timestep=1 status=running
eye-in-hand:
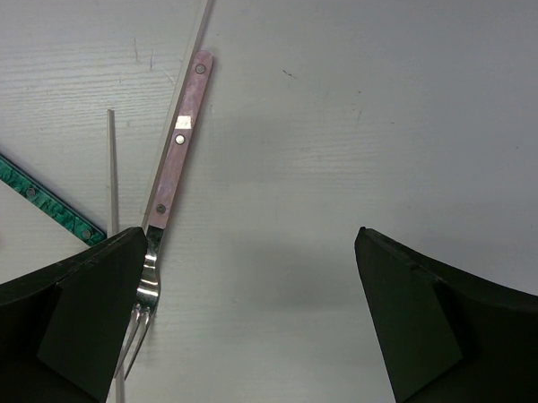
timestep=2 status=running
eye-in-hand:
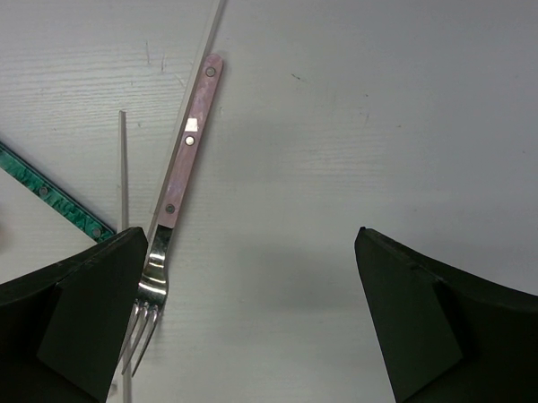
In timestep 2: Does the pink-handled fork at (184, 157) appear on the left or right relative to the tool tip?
Left.

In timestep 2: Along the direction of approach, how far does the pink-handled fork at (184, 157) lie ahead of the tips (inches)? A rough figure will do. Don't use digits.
Three inches.

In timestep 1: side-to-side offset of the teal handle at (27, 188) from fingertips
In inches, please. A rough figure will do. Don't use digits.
Left by six inches.

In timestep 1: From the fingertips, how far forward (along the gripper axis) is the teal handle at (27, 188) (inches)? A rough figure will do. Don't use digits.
Three inches.

